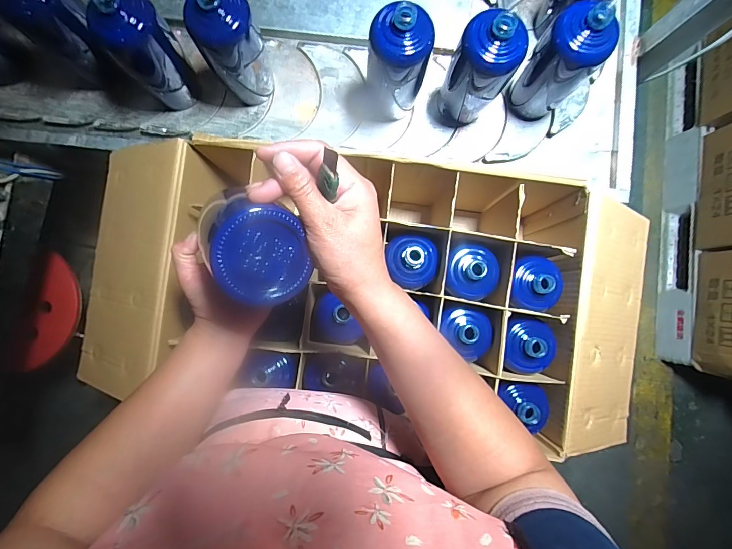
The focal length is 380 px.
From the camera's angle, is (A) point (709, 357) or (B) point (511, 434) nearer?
(B) point (511, 434)

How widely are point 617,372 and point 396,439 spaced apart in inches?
14.79

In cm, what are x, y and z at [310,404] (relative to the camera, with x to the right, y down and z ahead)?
(-5.9, 13.9, 40.3)

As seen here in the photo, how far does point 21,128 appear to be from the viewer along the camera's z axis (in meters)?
0.586

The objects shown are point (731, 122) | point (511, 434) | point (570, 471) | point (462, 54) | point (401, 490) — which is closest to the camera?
point (401, 490)

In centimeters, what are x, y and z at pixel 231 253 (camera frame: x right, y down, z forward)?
(-9.4, -1.5, 26.2)

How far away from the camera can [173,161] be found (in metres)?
0.495

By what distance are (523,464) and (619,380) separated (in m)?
0.392

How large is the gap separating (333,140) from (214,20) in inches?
8.61

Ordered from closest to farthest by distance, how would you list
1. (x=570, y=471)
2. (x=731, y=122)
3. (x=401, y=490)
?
(x=401, y=490) → (x=731, y=122) → (x=570, y=471)

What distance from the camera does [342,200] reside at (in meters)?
0.268

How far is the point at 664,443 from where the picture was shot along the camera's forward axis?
50.99 inches

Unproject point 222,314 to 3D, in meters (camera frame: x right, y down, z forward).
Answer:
(-0.145, 0.040, 0.380)

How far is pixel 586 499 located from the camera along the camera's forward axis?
132.9 centimetres

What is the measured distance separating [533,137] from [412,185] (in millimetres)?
211

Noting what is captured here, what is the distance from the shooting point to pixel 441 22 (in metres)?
0.609

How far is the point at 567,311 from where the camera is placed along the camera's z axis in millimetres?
517

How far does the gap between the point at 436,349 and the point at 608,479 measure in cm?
144.5

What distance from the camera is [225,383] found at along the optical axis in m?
0.376

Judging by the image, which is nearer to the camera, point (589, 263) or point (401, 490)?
point (401, 490)

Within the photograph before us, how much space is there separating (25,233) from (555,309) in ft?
2.849

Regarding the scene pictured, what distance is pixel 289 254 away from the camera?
27.9 cm

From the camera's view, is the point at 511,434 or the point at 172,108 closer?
the point at 511,434
